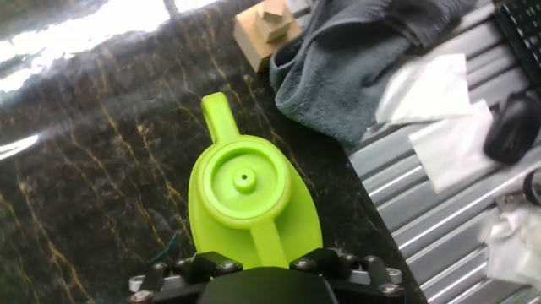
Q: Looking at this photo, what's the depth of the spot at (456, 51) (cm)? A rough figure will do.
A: Roughly 55 cm from the viewpoint.
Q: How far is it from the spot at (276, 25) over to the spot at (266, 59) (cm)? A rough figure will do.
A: Roughly 5 cm.
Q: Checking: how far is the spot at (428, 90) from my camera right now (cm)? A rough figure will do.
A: 53 cm.
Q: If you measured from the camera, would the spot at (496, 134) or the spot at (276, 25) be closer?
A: Should be the spot at (276, 25).
